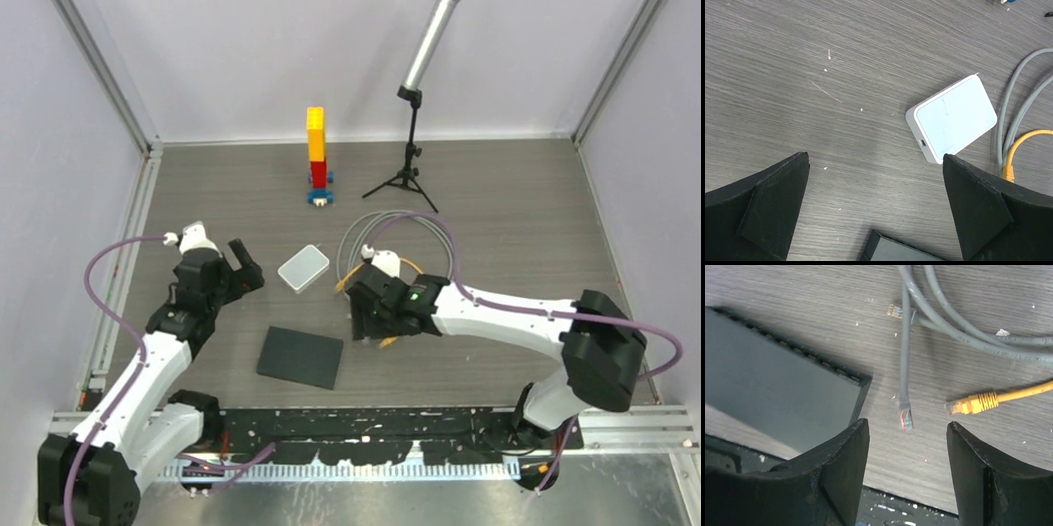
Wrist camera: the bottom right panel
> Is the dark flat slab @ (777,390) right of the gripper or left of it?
Looks like left.
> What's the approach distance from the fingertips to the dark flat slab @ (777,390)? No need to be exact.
That'd be 6cm.
